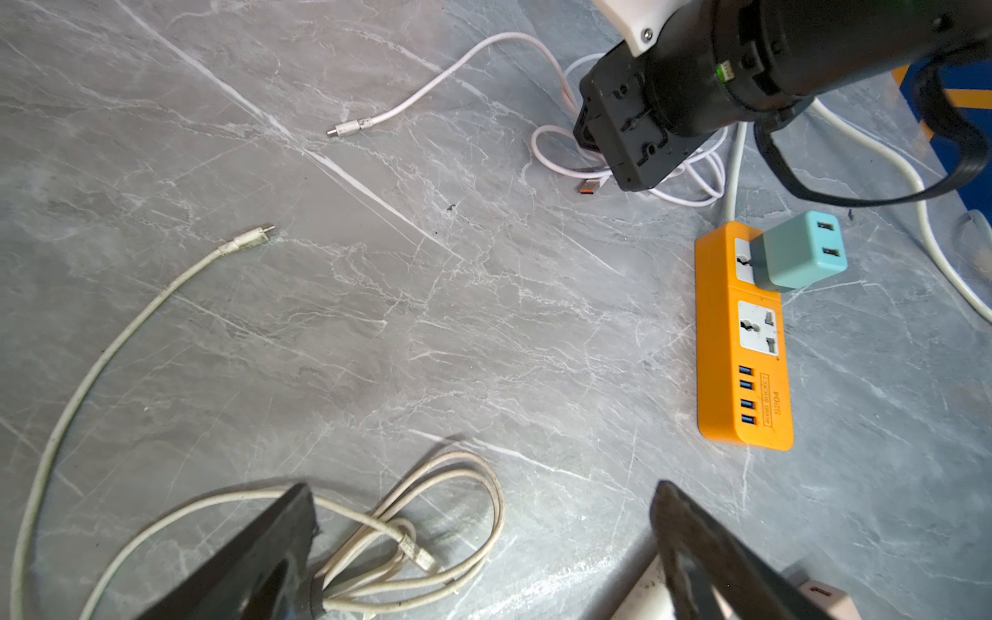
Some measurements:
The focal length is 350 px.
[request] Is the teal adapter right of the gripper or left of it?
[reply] Right.
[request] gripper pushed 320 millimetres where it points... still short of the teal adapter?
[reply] No.
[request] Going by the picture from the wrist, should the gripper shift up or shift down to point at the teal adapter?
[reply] Up.
